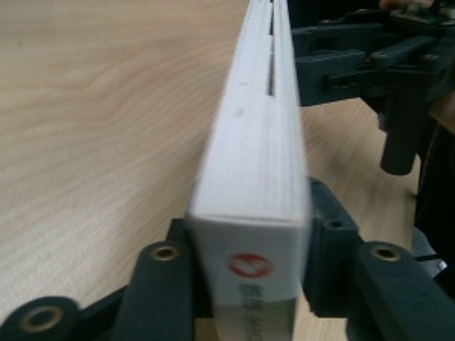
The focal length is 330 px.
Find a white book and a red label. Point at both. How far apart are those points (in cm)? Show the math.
White book: pixel (250, 209), depth ≈ 6.3 cm
Red label: pixel (250, 265), depth ≈ 6.8 cm
Offset across the image ≈ 1.2 cm
Depth offset = 6.8 − 6.3 = 0.5 cm
Total distance = √(offset across the image² + depth offset²) = √(1.2² + 0.5²) = 1.3 cm
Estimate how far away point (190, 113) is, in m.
0.241
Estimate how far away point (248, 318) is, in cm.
7.8
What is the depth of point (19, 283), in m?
0.125
